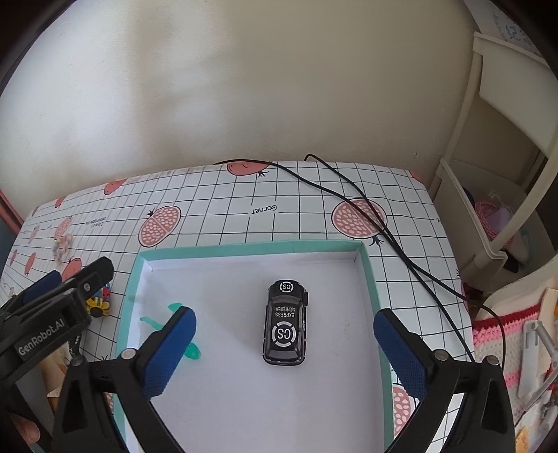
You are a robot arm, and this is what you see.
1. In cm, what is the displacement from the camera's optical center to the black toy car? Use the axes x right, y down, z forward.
0.3, 5.5, 14.8
